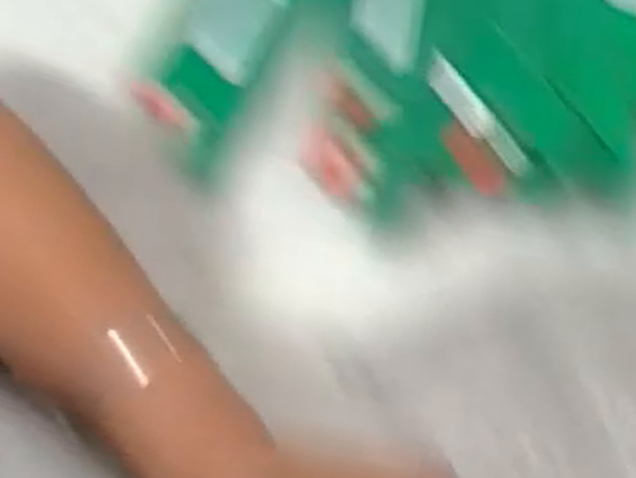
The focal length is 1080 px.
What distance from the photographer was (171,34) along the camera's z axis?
0.476m

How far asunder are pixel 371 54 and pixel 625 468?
7.58 inches

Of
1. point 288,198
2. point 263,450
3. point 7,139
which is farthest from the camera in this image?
point 288,198

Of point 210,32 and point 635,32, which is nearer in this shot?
point 635,32

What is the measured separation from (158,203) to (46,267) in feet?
0.287

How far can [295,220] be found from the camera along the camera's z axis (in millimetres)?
434

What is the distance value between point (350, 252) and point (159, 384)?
10.5cm

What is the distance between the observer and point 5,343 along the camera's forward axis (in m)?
0.372

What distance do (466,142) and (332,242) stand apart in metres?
0.065

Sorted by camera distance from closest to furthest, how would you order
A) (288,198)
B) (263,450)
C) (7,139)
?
1. (263,450)
2. (7,139)
3. (288,198)

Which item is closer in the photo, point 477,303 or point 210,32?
point 477,303

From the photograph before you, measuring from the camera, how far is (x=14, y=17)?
479 mm

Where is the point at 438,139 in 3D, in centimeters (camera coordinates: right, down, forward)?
(4.7, -3.9, 41.6)

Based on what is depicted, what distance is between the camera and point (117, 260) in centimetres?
38.3

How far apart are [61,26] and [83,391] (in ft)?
0.612

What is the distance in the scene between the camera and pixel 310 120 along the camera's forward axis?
43.8 centimetres

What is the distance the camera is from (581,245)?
0.417 m

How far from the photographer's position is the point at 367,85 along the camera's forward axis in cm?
43.2

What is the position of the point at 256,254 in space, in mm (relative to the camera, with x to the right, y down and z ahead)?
(-25, 6, 437)

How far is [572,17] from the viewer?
16.92 inches

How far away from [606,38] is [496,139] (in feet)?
0.204

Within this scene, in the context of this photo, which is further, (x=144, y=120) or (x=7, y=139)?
(x=144, y=120)

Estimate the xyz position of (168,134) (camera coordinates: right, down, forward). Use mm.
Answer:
(-62, -43, 452)
